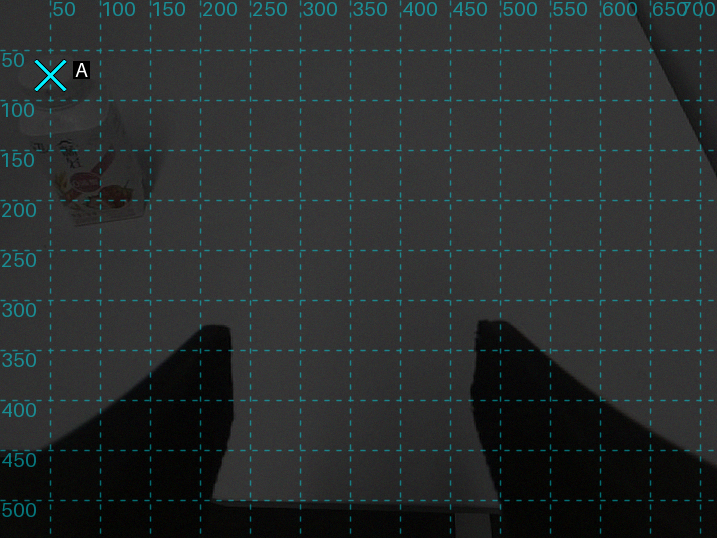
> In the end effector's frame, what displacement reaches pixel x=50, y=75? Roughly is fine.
left: 185 millimetres; up: 28 millimetres; forward: 265 millimetres
